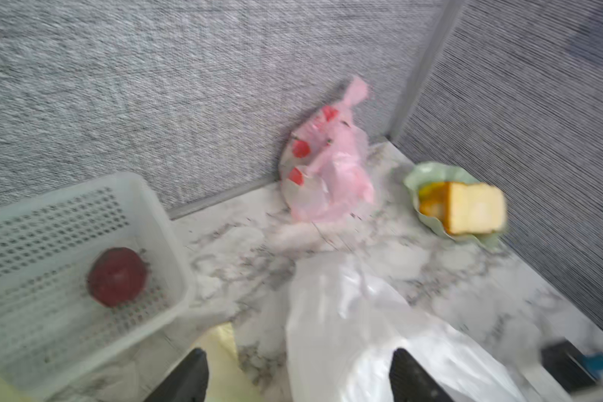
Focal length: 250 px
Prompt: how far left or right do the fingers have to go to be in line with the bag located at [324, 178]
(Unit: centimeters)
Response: right: 6.0

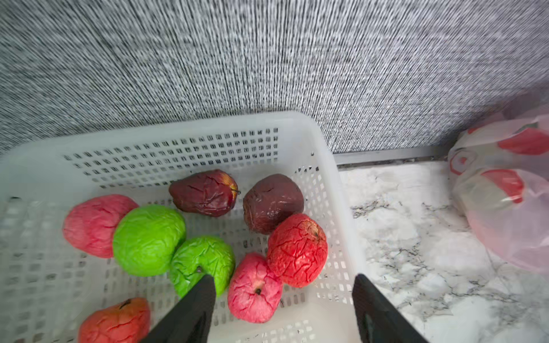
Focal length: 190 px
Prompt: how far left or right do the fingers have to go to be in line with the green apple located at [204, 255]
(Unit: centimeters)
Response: left: 7.9

